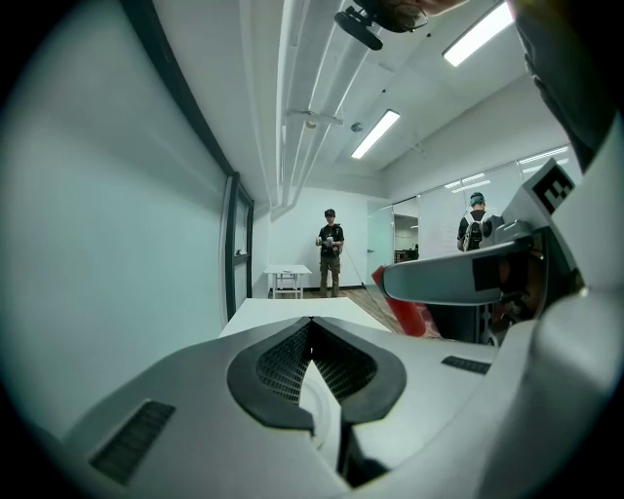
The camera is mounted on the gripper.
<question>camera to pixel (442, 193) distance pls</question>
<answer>Roughly 7.6 ft.</answer>
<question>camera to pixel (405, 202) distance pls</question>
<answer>Roughly 11.6 ft.</answer>
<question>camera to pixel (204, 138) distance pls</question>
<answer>Roughly 2.2 ft.</answer>
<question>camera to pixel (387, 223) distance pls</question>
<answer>Roughly 12.5 ft.</answer>
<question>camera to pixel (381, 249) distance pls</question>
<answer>Roughly 12.4 ft.</answer>
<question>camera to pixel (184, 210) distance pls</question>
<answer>Roughly 2.2 ft.</answer>
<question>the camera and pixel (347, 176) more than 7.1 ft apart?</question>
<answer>Yep.</answer>
